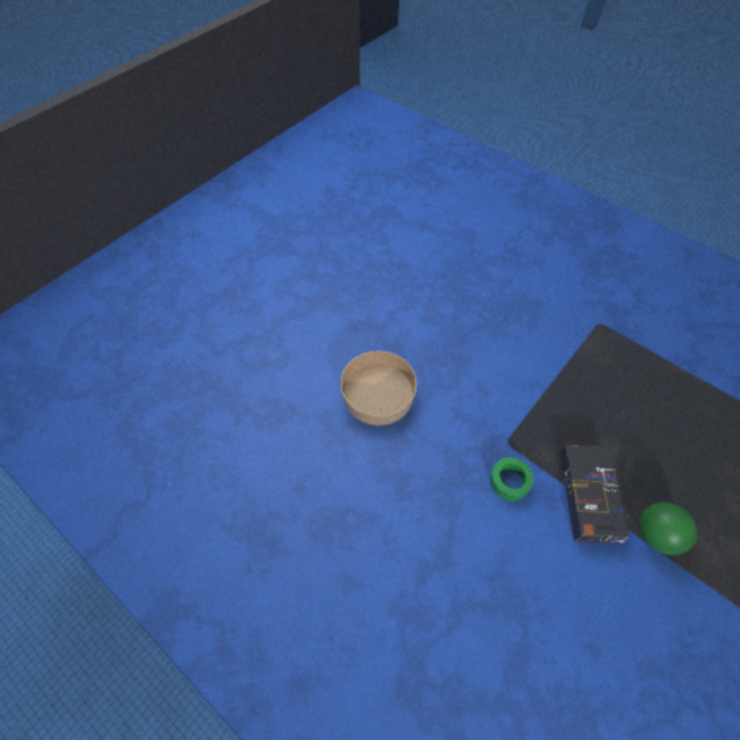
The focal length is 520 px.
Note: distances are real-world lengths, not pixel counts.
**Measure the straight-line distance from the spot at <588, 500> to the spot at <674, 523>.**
8.8 cm

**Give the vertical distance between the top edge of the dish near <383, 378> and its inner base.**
2.9 cm

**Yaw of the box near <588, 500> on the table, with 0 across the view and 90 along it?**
87°

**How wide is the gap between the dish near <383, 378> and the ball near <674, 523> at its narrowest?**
29.9 cm

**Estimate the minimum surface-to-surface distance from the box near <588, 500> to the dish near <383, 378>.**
19.8 cm

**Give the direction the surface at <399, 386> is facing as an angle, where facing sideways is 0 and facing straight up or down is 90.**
90°

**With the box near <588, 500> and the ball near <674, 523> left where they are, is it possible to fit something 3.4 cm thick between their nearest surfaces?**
Nope

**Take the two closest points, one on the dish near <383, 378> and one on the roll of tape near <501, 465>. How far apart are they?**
13.1 cm

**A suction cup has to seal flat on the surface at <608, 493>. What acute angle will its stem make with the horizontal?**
90°

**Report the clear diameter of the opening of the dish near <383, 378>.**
9.9 cm

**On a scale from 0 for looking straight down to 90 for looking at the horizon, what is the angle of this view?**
33°

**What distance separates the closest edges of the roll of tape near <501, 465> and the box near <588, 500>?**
4.3 cm

